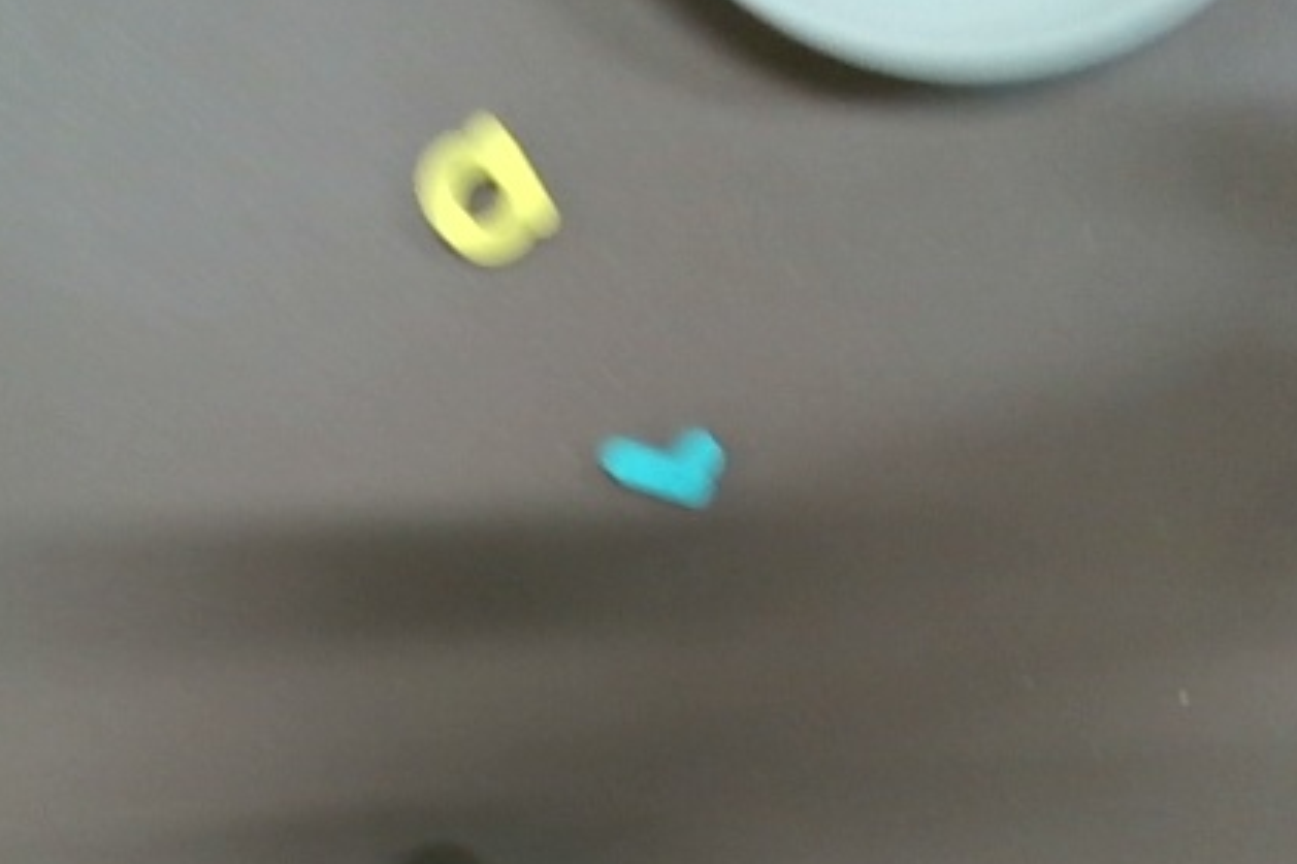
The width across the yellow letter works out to 1 inch.
